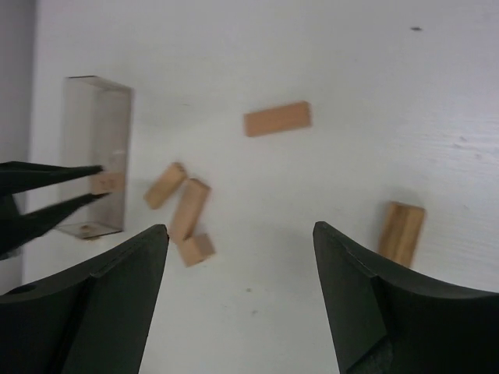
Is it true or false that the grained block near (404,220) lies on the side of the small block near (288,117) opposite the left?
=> True
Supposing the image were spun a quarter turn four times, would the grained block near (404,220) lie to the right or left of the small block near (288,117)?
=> Right
